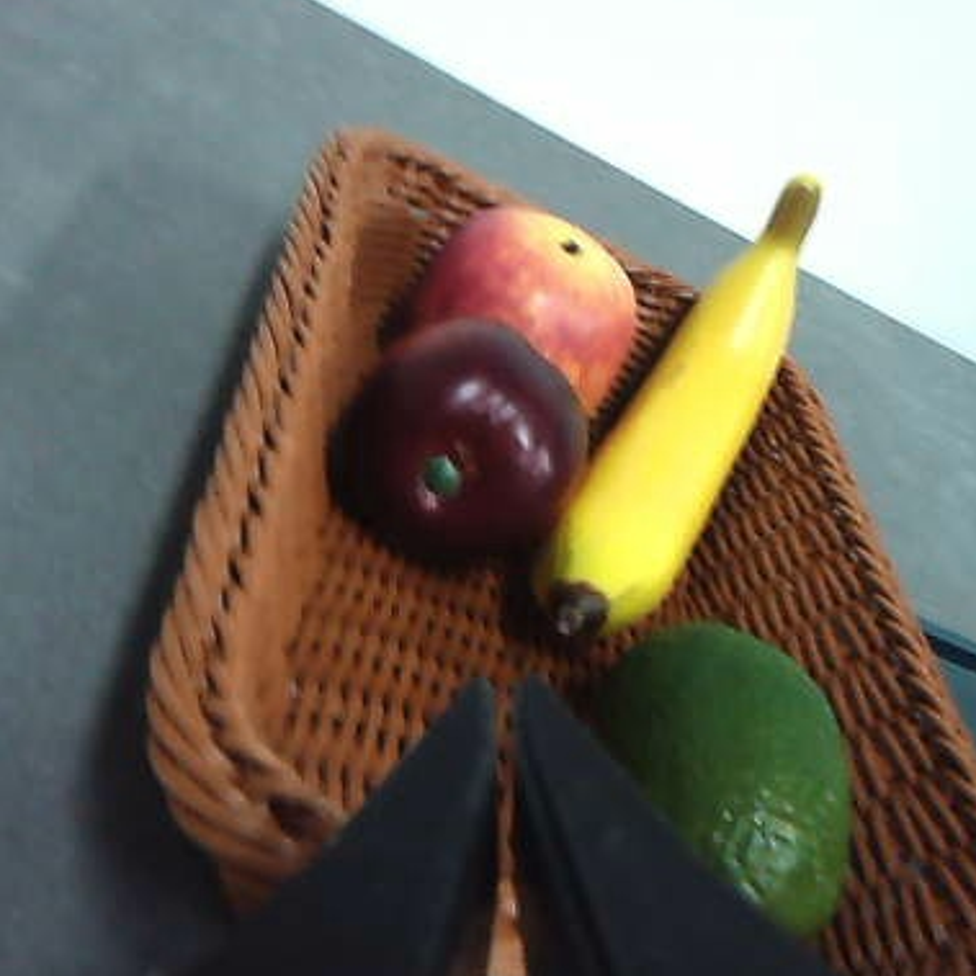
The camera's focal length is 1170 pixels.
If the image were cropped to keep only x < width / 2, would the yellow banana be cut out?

yes

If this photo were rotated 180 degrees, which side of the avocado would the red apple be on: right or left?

right

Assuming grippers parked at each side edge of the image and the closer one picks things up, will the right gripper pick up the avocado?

yes

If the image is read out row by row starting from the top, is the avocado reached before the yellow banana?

no

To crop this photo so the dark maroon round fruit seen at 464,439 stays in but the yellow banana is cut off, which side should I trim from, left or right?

right

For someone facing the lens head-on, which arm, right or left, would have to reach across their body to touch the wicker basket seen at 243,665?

left

